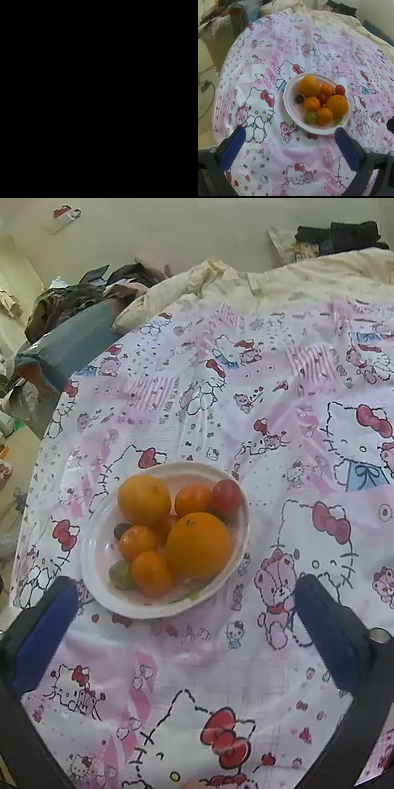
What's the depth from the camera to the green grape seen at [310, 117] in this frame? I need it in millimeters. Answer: 246mm.
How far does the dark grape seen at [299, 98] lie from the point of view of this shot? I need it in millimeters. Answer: 282mm.
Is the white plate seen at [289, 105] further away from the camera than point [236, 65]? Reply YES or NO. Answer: NO.
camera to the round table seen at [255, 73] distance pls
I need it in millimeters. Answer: 281mm.
